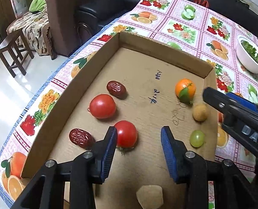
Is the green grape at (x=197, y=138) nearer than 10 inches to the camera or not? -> Yes.
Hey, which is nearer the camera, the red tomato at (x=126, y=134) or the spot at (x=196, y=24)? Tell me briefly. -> Should be the red tomato at (x=126, y=134).
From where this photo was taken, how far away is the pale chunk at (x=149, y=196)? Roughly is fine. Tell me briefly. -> Estimated at 5 inches.
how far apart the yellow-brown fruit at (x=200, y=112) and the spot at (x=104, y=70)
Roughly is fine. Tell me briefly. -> Straight line: 7 inches.
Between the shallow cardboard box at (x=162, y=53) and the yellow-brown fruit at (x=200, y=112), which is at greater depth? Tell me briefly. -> The shallow cardboard box, it's more distant.
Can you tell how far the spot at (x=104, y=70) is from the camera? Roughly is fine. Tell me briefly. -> 9 inches.
